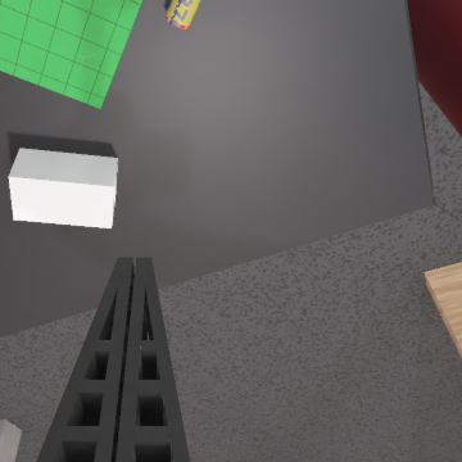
With respect to the fingers, the block near column 63, row 188 is located on the left.
Depth-wise, along the approach, the block near column 63, row 188 lies in front of the fingers by 7.0 inches.
Seen from the wrist camera, the spot at column 229, row 134 is offset from the fingertips by 1.8 inches to the right.
In camera coordinates, the spot at column 76, row 217 has a depth of 13.6 inches.
